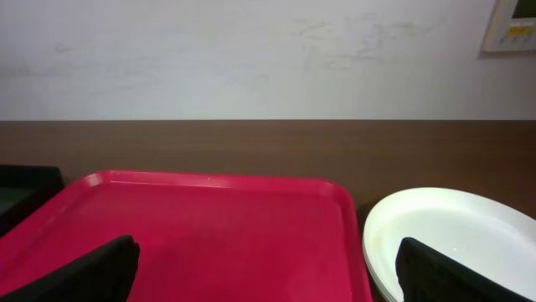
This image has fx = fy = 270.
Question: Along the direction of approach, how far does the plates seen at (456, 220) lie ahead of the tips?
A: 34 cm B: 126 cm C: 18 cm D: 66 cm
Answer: C

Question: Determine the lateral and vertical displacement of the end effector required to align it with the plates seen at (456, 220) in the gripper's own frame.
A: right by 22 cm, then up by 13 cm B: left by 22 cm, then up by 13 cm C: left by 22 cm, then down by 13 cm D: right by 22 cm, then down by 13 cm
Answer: D

